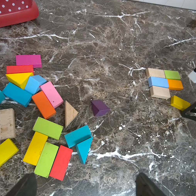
Query: Is the loose building blocks at (47, 128) left or right of the robot hand? Tell me briefly.
Result: Left!
Query: remaining end effector advance to the loose building blocks at (47, 128)? Tell me briefly.
Result: 175 mm along the approach axis.
